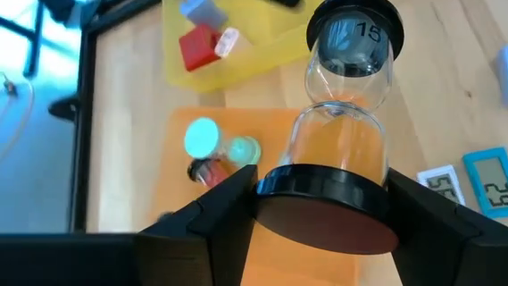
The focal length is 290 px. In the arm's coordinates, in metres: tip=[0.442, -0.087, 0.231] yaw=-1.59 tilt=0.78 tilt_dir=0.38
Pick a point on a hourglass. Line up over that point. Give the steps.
Hourglass: at (344, 116)
Going straight down, the gripper lands at: (315, 178)
Error right in the picture ≈ 0.016 m
Error up in the picture ≈ 0.015 m
Picture right, in the arm's axes = (cos(yaw), sin(yaw)) = (cos(-1.59), sin(-1.59)) = (-0.019, -1.000)
Picture up, in the arm's axes = (-sin(yaw), cos(yaw)) = (1.000, -0.019)
Move = error right · picture right + error up · picture up = 0.016 · (-0.019, -1.000) + 0.015 · (1.000, -0.019) = (0.015, -0.016) m
Target = tip + move = (0.442, -0.087) + (0.015, -0.016) = (0.457, -0.103) m
Distance to move = √(0.015² + (-0.016)²) = 0.022 m
Lined up to begin with (within 0.02 m)? 0.022 ≥ 0.02, so no
